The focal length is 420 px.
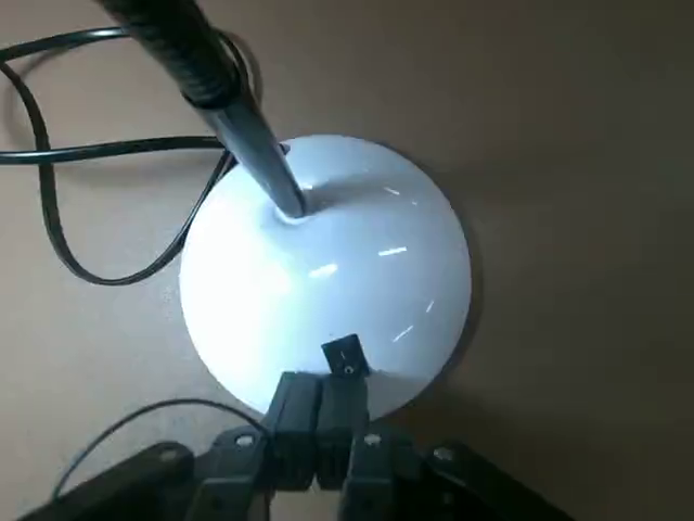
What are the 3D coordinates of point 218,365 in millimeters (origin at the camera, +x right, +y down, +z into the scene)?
(-62, 47, 198)

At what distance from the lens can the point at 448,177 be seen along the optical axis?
20.8cm

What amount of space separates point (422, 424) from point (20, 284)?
0.215 m

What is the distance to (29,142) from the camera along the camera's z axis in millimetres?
218

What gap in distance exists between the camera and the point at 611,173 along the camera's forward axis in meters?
0.205

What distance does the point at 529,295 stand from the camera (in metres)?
0.202

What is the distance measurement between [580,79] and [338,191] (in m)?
0.136

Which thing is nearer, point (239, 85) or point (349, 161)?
point (239, 85)

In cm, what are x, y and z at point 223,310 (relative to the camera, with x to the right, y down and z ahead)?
(-5.9, 2.1, 19.6)

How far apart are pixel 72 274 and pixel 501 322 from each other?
0.216 metres

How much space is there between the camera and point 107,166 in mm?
215

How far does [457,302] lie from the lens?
0.192 metres

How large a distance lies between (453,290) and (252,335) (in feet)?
0.311

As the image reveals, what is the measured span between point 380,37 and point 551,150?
0.340 ft

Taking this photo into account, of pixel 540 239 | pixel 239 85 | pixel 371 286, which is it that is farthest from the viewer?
pixel 540 239

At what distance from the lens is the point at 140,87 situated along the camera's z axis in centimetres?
21.8

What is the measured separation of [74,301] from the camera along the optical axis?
21.1 centimetres

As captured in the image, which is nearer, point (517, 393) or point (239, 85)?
point (239, 85)

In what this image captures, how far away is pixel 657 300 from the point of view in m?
0.200

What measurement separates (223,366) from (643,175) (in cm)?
22.3

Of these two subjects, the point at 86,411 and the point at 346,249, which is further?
the point at 86,411

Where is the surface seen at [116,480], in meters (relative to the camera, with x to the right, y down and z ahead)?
(-0.048, 0.044, 0.085)

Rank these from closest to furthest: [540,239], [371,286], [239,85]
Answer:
[239,85], [371,286], [540,239]
